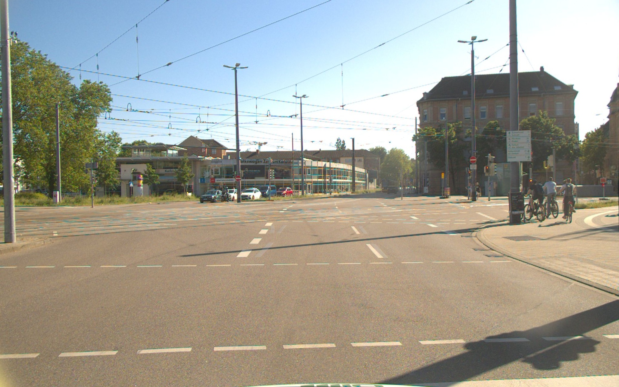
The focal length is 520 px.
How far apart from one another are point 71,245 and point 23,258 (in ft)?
8.32

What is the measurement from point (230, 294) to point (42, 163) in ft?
217

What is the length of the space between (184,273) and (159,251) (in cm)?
381

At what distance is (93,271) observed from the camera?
997cm

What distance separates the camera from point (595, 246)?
13.2 metres

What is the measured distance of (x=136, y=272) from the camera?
9806 millimetres

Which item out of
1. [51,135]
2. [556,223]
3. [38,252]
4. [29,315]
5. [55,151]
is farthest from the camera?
[55,151]

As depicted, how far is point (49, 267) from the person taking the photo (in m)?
10.4

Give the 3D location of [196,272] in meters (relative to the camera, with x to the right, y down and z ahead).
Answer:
(-2.28, 1.50, 10.03)

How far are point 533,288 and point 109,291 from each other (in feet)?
21.8

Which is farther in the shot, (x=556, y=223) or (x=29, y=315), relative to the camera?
(x=556, y=223)

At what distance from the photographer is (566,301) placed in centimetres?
730

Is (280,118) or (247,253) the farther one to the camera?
(280,118)

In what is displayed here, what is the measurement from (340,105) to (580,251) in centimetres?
1792

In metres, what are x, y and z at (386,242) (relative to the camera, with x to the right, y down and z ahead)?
(2.13, 1.47, 15.37)

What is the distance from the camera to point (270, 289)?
26.5 ft

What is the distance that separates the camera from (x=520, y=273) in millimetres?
9921

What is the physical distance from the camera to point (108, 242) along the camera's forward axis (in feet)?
49.5

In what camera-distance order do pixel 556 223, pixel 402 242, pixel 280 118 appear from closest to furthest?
pixel 402 242 → pixel 556 223 → pixel 280 118

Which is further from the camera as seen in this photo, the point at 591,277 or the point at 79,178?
the point at 79,178

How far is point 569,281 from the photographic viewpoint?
29.5 ft

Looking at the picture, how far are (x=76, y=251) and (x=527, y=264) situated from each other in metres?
10.7

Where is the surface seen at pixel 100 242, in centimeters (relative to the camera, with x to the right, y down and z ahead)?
(-616, 143, 1496)
